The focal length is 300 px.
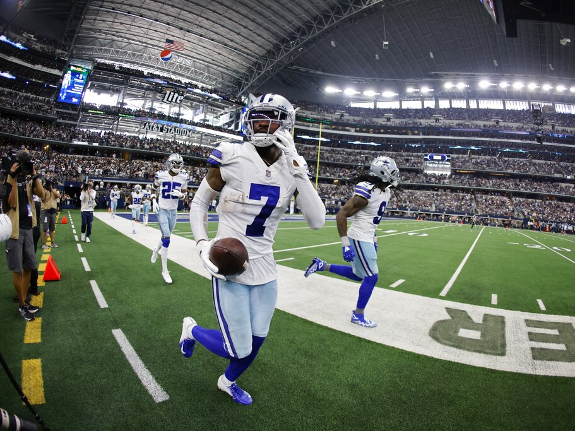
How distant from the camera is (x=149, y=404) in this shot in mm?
2556

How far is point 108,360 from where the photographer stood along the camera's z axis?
3.23 m

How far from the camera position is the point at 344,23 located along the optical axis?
112 feet

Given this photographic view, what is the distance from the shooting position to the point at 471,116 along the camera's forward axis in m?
60.3

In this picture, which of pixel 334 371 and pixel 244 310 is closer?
pixel 244 310

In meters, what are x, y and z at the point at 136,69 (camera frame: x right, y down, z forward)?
(-21.35, -20.68, 43.05)

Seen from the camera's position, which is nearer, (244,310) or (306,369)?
(244,310)

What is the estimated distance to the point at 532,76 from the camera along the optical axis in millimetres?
47350

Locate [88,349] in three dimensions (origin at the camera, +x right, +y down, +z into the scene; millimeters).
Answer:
(-2228, 1504, 3428)

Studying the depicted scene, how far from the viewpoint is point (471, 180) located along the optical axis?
5742 cm

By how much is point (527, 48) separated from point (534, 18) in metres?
50.5

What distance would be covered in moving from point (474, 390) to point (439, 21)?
149ft

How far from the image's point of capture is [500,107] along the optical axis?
200 feet

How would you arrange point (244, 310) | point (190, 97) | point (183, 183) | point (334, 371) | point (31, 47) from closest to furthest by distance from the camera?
point (244, 310)
point (334, 371)
point (183, 183)
point (31, 47)
point (190, 97)

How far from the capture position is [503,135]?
57.8 metres

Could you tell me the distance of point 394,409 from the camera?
2585 mm

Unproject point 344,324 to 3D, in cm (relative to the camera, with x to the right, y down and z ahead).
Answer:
(87, 166, 452)

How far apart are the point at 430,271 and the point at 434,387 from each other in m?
6.66

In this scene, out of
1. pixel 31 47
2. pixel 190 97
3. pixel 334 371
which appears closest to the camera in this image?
pixel 334 371

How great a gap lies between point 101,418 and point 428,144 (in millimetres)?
71403

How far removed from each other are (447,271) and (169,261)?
8205mm

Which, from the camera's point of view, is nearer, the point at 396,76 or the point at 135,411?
the point at 135,411

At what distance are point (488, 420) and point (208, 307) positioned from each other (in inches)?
153
